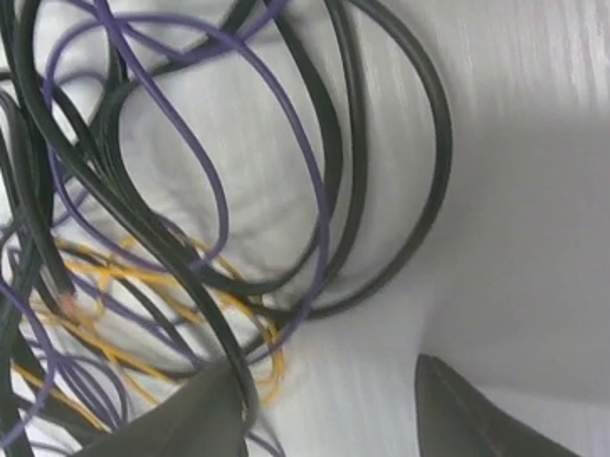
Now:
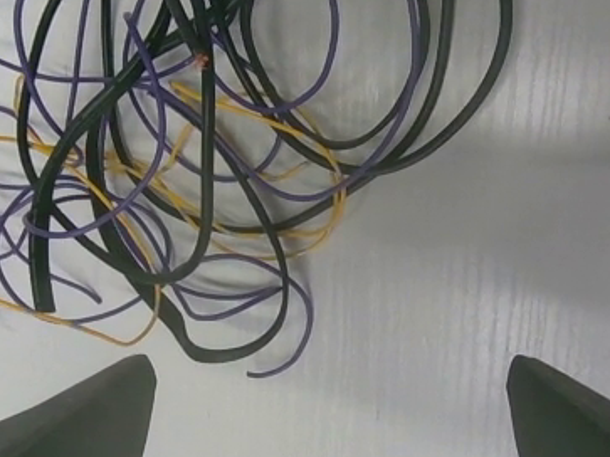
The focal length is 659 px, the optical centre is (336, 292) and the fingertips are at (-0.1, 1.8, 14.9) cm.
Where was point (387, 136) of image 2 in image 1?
[317, 272]
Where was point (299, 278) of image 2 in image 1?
[263, 431]
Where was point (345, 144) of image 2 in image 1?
[268, 286]
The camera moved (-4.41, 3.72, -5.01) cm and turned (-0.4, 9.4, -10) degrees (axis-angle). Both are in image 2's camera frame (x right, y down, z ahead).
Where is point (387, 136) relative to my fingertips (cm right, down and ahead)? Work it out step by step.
Match in image 1: (317, 272)
Lens distortion: small
Without the rotation = (317, 272) rotated by (0.4, -9.4, 10) degrees = (212, 254)
Disparity in x = 212 - 387 = -175 px
Pixels from centre = 212 - 336 = -124 px
Depth = (focal length * move right - pixels from centre * move ahead) / disparity = (659 * (-4.41) - (-124) * (-5.01)) / (-175) = (-2906.19 - 621.24) / (-175) = -3527.43 / (-175) = 20.2 cm
Right of the camera = (x - centre x) * depth / focal length = (387 - 336) * 20.2 / 659 = 1.6 cm
Down from the camera = (y - centre y) * depth / focal length = (136 - 292) * 20.2 / 659 = -4.8 cm
From the fingertips = (right, down, depth) - fingertips = (1.6, -4.8, 20.2) - (-0.1, 1.8, 14.9) = (1.7, -6.6, 5.3) cm
Is that point where the fingertips would close? no
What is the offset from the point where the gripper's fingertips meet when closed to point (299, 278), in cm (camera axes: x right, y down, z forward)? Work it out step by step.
Match in image 1: (263, 431)
Lens distortion: small
Without the rotation = (263, 431) rotated by (0.4, -9.4, 10) degrees = (127, 406)
Disparity in x = 127 - 299 = -172 px
Pixels from centre = 127 - 336 = -209 px
Depth = (focal length * move right - pixels from centre * move ahead) / disparity = (659 * (-4.41) - (-209) * (-5.01)) / (-172) = (-2906.19 - 1047.09) / (-172) = -3953.28 / (-172) = 23.0 cm
Right of the camera = (x - centre x) * depth / focal length = (299 - 336) * 23.0 / 659 = -1.3 cm
Down from the camera = (y - centre y) * depth / focal length = (278 - 292) * 23.0 / 659 = -0.5 cm
From the fingertips = (right, down, depth) - fingertips = (-1.3, -0.5, 23.0) - (-0.1, 1.8, 14.9) = (-1.2, -2.3, 8.1) cm
Is that point where the fingertips would close? no
